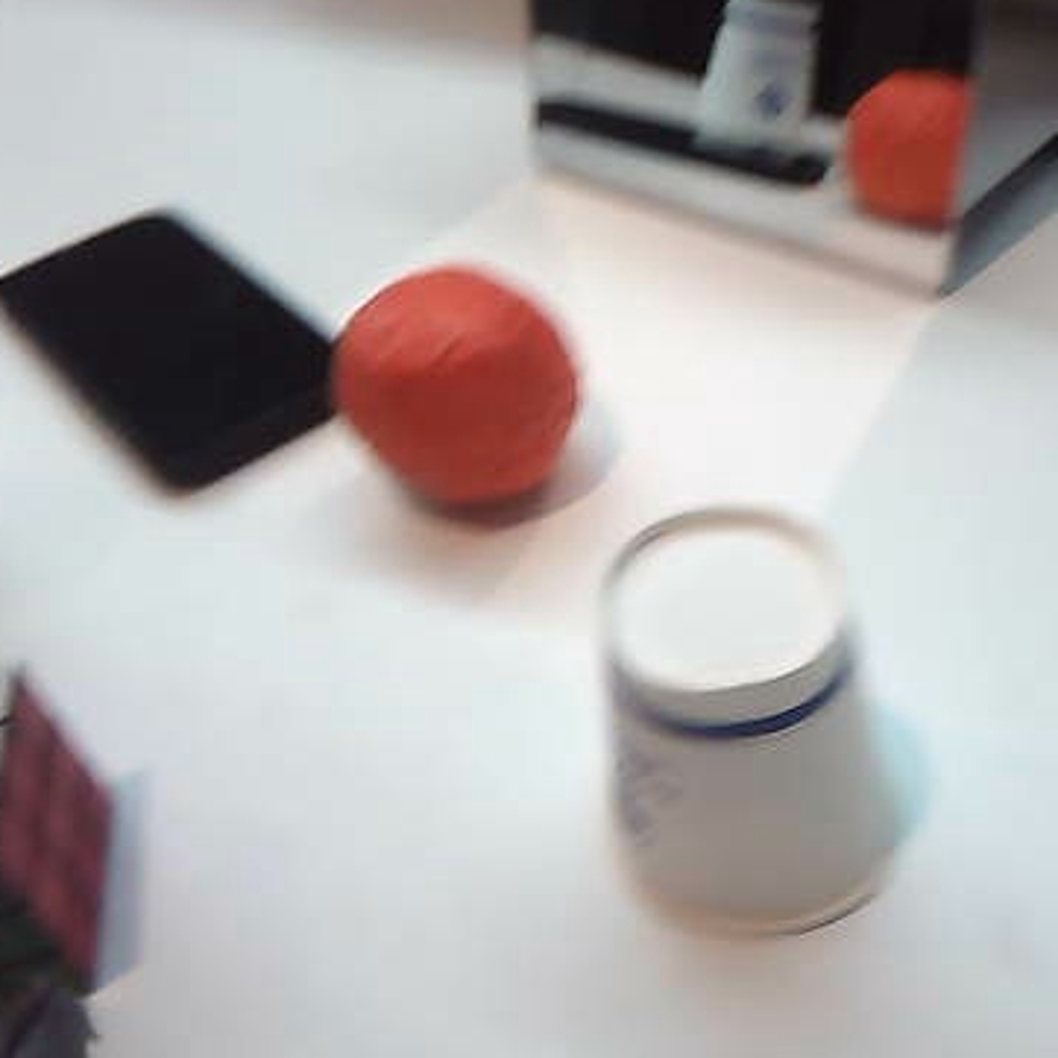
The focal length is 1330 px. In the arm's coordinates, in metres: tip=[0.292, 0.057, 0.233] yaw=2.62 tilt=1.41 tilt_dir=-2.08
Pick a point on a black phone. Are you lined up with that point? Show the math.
Black phone: at (174, 341)
Spot straight below the gripper: below the image
Offset right in the image: about -0.213 m
Offset up in the image: about 0.346 m
Image right, in the arm's axes = (cos(yaw), sin(yaw)) = (cos(2.62), sin(2.62)) = (-0.867, 0.498)
Image up, in the arm's axes = (-sin(yaw), cos(yaw)) = (-0.498, -0.867)
Move = offset right * image right + offset up * image up = -0.213 * (-0.867, 0.498) + 0.346 * (-0.498, -0.867) = (0.012, -0.406) m
Goal = tip + move = (0.292, 0.057) + (0.012, -0.406) = (0.304, -0.349) m
Length of the move = sqrt(0.012^2 + (-0.406)^2) = 0.406 m
Lined up (within 0.02 m)? 0.406 >= 0.02, so no
